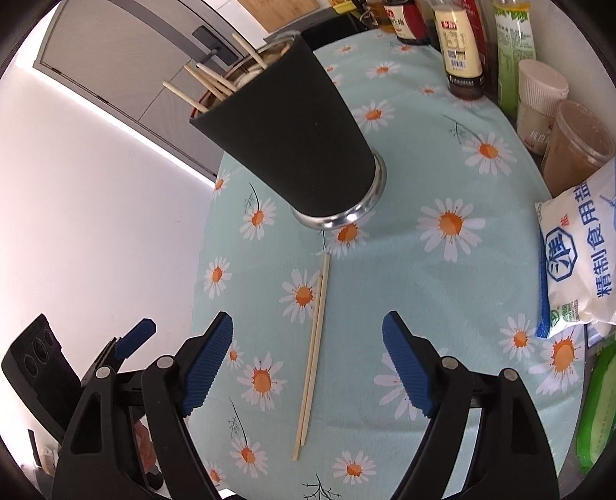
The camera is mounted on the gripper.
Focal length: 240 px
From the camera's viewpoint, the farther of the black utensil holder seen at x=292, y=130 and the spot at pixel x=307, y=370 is the spot at pixel x=307, y=370.
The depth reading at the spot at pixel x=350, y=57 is 357 millimeters.
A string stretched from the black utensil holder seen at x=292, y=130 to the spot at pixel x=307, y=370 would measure 201 millimeters.
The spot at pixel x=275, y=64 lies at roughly 104 millimeters from the camera.
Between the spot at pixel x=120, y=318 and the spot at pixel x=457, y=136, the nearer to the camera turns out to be the spot at pixel x=457, y=136.
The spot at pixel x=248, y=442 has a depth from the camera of 204 millimeters.
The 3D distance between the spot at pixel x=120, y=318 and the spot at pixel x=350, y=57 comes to 1528 millimeters.
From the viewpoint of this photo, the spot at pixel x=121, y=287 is 1044 millimeters away.
